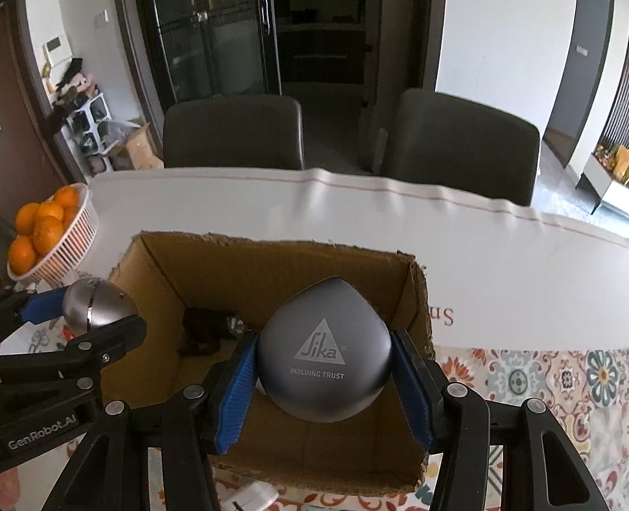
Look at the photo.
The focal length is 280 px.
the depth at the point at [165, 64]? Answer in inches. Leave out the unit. 45.5
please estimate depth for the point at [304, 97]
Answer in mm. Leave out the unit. 2594
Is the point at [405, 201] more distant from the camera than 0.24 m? Yes.
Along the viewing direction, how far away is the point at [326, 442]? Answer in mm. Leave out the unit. 227
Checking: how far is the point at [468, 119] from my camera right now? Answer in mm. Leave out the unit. 518
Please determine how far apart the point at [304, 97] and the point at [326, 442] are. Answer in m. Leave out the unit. 2.981
